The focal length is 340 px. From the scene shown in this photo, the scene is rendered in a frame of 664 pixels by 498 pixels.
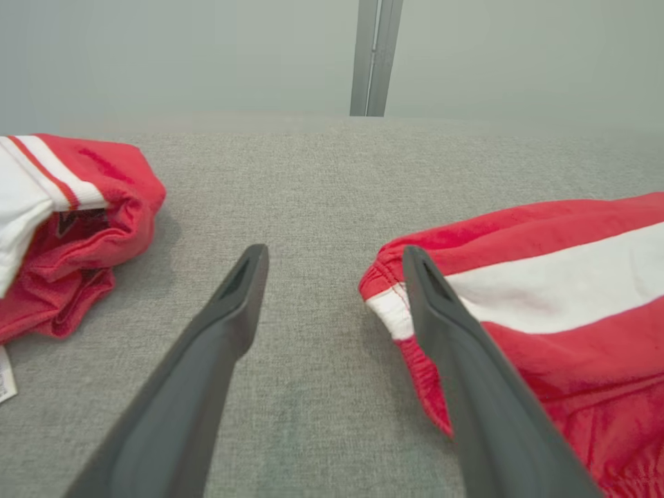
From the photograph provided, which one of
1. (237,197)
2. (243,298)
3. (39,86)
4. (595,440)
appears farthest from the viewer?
(39,86)

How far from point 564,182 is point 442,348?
27.5cm

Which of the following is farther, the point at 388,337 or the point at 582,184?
the point at 582,184

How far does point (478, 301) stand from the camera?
0.150 m

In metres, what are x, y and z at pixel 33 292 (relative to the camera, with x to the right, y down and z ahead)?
(-0.134, 0.020, 0.145)

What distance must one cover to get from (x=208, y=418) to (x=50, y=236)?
139 mm

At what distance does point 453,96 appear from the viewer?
0.671m

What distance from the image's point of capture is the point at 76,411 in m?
0.139

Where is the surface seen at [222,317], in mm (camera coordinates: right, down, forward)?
(-25, 16, 77)

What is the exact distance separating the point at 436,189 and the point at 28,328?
26.0cm

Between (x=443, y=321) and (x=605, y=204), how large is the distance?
0.645 ft

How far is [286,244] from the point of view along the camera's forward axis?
0.211m

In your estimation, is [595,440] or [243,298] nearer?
[243,298]

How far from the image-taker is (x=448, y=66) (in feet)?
2.074

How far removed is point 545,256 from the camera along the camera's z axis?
0.164 m

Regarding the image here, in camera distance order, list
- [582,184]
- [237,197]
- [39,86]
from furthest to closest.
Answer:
[39,86]
[582,184]
[237,197]

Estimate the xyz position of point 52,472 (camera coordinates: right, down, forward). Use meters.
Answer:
(-0.108, 0.087, 0.124)

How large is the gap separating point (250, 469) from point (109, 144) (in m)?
0.181

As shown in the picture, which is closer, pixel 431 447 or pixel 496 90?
pixel 431 447

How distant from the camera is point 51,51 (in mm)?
561

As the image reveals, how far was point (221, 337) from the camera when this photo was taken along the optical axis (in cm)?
7.4

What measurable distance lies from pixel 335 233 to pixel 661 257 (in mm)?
175

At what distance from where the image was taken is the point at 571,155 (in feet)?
1.061
